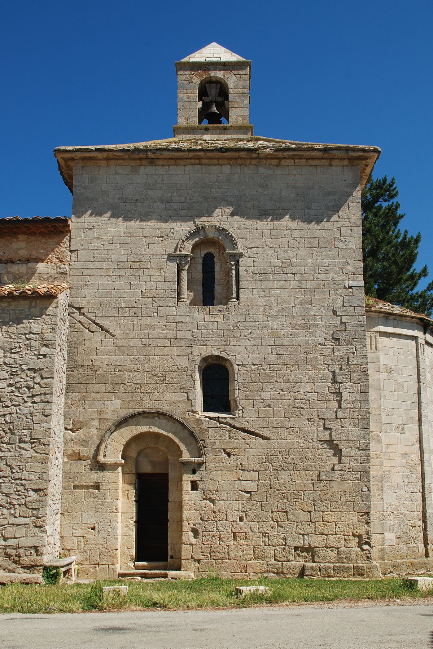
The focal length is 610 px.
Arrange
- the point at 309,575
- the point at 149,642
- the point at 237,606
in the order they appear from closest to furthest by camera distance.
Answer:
the point at 149,642
the point at 237,606
the point at 309,575

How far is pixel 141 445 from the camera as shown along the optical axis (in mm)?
11375

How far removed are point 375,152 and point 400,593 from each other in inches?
327

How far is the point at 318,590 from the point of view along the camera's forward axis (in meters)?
9.25

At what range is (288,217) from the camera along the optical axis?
40.7 feet

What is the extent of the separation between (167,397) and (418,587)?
5.26 meters

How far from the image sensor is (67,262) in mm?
12148

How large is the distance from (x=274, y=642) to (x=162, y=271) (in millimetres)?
7407

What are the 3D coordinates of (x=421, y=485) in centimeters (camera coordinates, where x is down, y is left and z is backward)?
(327, -416, -1227)

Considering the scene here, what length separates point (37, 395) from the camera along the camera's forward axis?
35.2ft

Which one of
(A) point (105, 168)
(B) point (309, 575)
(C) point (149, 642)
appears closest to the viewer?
(C) point (149, 642)

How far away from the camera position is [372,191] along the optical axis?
24922mm

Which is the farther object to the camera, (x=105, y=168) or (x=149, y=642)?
(x=105, y=168)

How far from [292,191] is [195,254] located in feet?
7.86

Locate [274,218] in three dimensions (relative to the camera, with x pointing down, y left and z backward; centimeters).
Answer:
(-218, -118, -1241)

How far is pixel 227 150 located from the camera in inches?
489

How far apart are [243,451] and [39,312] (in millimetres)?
4550

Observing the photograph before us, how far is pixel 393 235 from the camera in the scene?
24500mm

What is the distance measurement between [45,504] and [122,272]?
460 centimetres

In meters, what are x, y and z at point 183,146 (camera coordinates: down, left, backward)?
(-3.72, 0.68, -12.66)

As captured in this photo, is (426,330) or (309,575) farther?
(426,330)

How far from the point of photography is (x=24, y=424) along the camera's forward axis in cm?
1058

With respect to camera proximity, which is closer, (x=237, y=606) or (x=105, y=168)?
(x=237, y=606)
